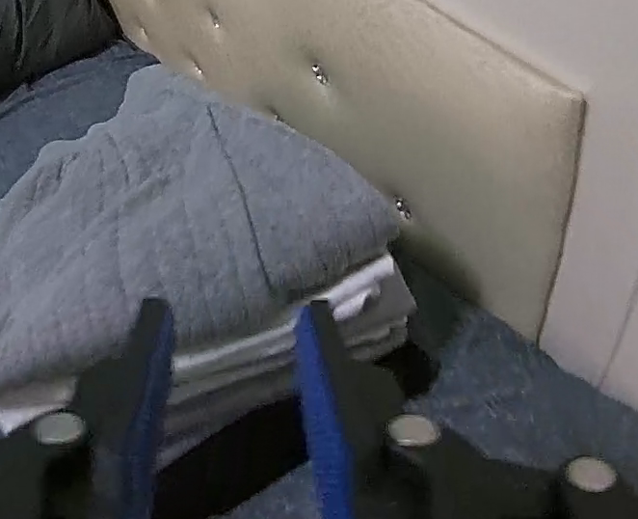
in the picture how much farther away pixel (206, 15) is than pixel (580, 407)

22.2 cm

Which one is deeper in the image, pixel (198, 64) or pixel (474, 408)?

Pixel (198, 64)

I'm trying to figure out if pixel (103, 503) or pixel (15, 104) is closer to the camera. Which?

Pixel (103, 503)

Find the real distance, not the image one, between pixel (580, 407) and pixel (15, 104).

93.8 cm

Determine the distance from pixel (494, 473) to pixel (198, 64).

73.5 cm

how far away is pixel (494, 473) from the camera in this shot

8.3 cm

